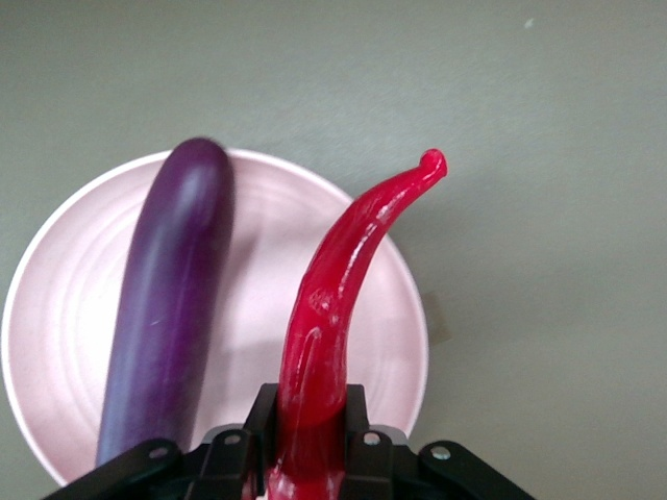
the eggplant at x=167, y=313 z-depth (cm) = 16.0
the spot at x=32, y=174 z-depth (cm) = 20.4
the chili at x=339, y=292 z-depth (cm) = 13.8
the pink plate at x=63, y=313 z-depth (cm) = 19.9
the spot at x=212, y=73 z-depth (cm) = 19.9
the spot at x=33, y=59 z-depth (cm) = 19.7
